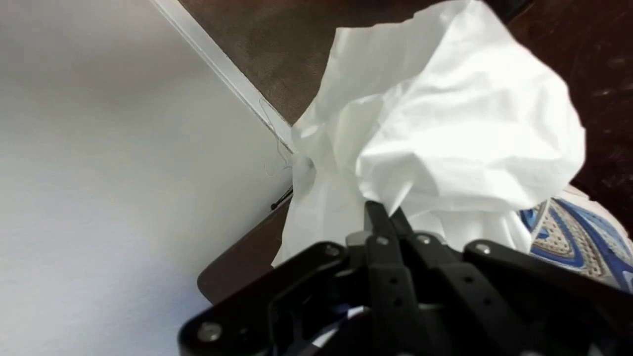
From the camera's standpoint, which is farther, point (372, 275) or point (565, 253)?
point (565, 253)

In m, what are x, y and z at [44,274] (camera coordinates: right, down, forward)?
(-0.468, 0.161, 0.619)

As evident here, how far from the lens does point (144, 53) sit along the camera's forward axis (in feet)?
3.393

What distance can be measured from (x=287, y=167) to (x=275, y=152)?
0.064m

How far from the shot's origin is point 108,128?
837 mm

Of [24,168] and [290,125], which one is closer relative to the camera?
[24,168]

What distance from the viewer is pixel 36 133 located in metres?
0.727

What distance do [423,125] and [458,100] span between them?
19mm

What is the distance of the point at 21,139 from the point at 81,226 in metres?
0.207

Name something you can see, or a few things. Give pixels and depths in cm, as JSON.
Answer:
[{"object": "white tissue", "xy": [459, 138], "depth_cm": 15.9}]

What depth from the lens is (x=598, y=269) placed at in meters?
0.237

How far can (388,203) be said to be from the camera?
159 millimetres

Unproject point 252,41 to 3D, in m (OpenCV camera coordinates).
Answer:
(-0.215, -0.450, 1.175)

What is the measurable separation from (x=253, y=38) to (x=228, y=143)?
36.5cm

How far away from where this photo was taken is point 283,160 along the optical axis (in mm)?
1208

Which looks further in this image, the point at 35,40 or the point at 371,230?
the point at 35,40

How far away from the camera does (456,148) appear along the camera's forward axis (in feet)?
0.514

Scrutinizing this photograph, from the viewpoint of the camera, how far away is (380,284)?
0.096 metres
